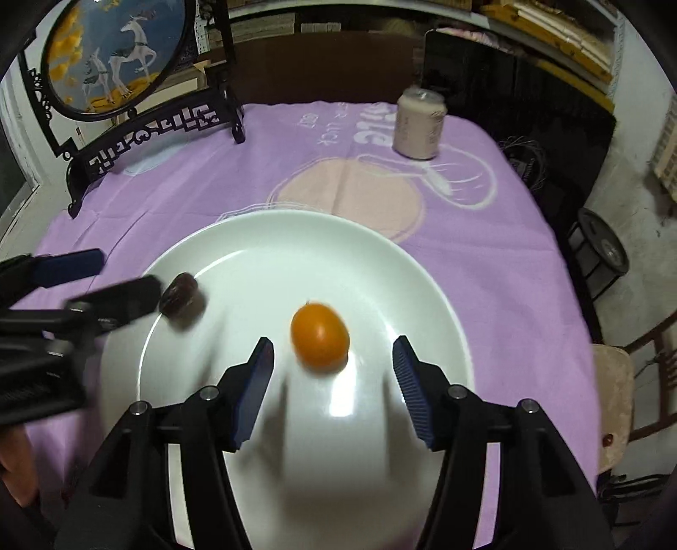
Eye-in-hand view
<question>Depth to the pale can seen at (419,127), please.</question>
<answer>0.274 meters</answer>
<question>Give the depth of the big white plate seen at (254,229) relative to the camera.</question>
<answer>0.204 meters</answer>
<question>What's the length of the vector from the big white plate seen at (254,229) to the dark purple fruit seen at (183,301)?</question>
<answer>0.081 meters</answer>
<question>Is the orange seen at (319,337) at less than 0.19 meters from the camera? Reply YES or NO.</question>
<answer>YES</answer>
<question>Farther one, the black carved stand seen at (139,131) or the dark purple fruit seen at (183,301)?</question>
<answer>the black carved stand</answer>
